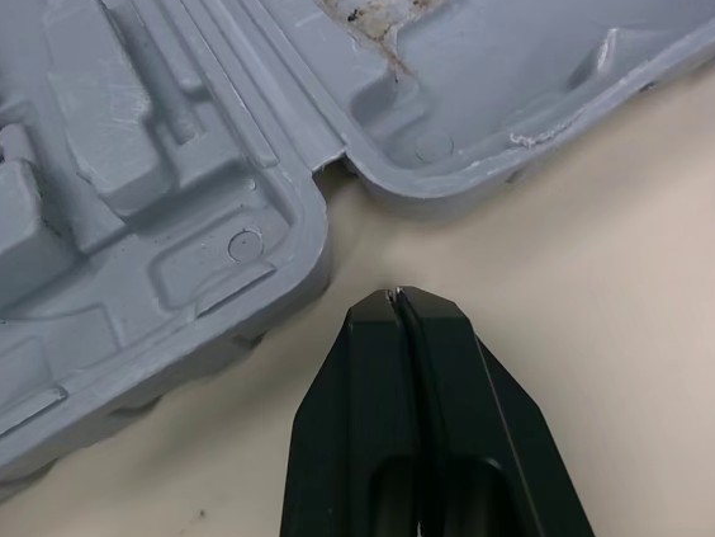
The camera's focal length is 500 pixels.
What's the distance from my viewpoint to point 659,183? Roughly 11.1 cm.
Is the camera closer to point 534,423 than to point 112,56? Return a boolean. True
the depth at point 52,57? Roughly 11.8 cm.
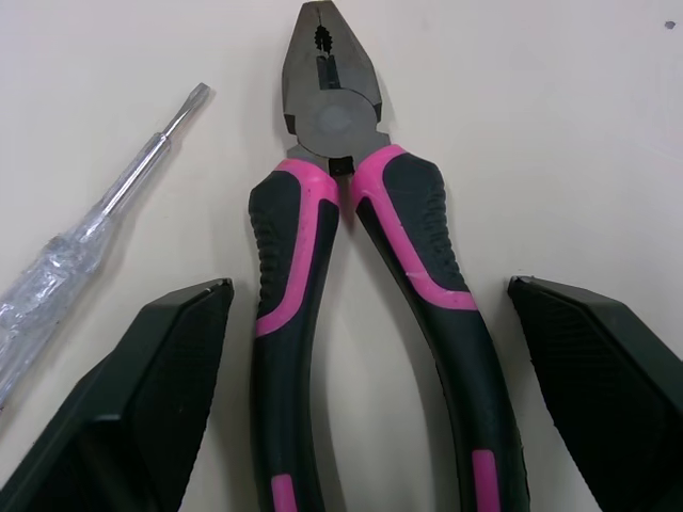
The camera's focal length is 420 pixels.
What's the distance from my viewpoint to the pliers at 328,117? Roughly 10.6 cm.
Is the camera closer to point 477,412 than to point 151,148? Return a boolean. True
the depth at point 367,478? Roughly 9.0 cm.
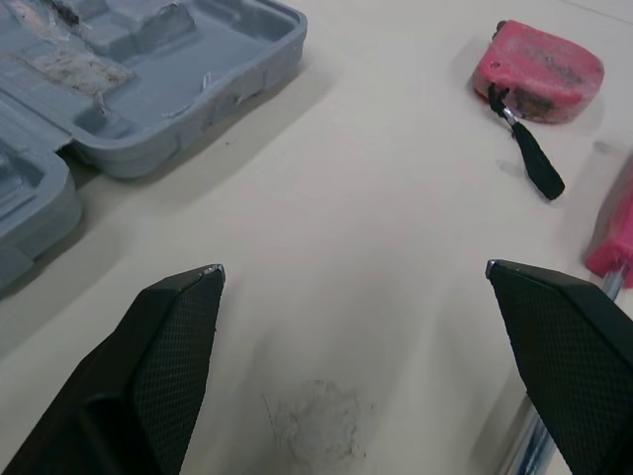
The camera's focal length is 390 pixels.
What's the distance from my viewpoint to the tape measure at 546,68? Roughly 19.1 cm.
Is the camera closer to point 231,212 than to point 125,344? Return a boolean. False
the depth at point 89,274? Roughly 12.5 cm.
